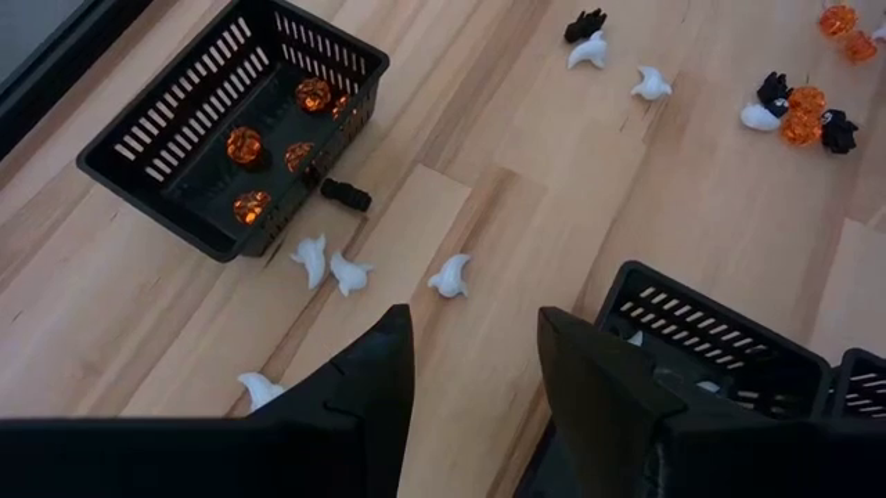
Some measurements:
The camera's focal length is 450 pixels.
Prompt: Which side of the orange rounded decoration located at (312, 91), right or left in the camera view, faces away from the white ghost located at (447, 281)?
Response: left

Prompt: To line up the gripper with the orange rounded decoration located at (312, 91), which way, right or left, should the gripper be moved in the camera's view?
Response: left

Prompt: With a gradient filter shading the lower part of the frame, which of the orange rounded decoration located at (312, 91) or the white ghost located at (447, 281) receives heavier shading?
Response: the white ghost

